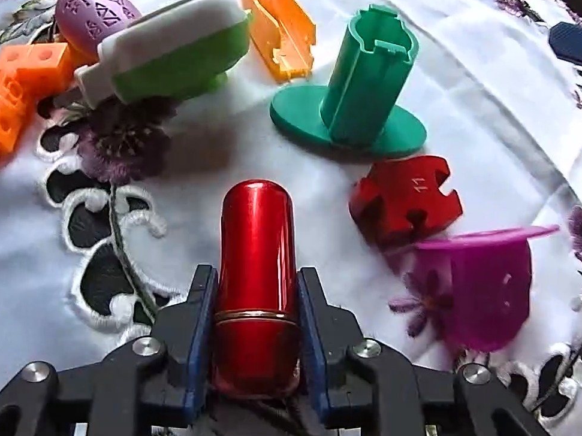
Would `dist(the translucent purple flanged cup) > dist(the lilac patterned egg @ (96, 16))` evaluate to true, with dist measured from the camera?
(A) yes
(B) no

(B) no

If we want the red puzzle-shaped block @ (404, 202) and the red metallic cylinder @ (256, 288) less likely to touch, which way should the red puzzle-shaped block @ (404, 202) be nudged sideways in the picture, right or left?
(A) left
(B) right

(B) right

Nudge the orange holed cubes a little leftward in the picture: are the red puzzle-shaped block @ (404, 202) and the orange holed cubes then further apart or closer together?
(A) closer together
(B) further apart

(B) further apart

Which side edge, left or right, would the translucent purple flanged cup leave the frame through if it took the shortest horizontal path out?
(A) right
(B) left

(A) right

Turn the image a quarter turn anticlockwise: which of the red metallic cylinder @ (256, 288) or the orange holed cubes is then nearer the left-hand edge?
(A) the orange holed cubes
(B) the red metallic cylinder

(A) the orange holed cubes

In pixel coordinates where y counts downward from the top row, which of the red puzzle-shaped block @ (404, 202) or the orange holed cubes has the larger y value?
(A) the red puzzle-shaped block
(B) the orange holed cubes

(A) the red puzzle-shaped block

